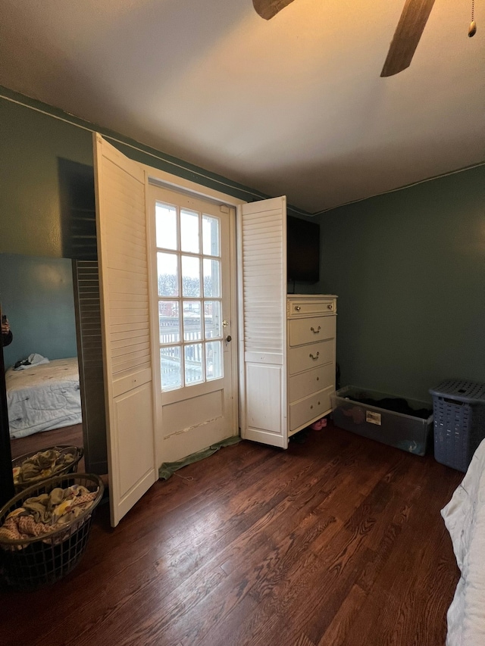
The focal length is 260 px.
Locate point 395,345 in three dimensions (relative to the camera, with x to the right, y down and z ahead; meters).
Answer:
(1.50, 0.22, 2.59)

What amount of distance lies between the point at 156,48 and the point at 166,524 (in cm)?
229

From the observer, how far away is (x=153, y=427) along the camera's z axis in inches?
69.3

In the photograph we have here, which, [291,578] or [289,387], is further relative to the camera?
[289,387]

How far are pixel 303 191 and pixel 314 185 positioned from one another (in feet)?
0.50

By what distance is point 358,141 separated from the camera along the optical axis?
1754 millimetres

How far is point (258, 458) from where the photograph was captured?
2059mm

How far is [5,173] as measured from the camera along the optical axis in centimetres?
130

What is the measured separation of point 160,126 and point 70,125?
1.60 ft

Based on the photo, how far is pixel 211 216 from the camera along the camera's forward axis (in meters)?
2.14

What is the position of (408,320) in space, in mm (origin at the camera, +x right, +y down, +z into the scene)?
(1564, -21, 2496)

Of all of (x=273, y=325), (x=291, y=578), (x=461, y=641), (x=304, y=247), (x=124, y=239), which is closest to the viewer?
(x=461, y=641)

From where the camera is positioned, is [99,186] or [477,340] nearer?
[99,186]

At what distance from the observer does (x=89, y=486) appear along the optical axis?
4.82 feet

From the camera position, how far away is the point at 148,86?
1.30 meters

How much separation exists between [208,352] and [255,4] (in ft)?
6.09

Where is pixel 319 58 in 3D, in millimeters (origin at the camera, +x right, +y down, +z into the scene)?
(337, -1159, 1158)

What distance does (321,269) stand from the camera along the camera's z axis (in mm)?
3127

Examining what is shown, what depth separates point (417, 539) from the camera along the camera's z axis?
4.34 ft

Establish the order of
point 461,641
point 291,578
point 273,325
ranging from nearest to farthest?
point 461,641
point 291,578
point 273,325

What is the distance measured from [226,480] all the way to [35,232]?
73.9 inches

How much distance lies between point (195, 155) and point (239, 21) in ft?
3.20

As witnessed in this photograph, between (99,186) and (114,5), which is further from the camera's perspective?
(99,186)
